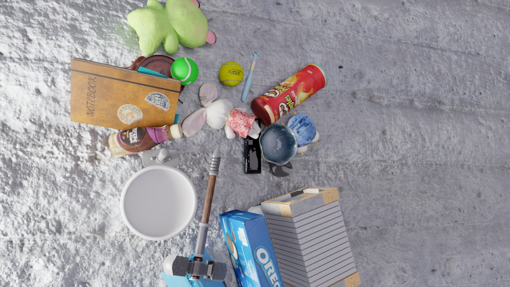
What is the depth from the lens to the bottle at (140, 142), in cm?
86.8
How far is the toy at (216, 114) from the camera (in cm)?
93.8
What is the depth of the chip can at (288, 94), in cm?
101.2
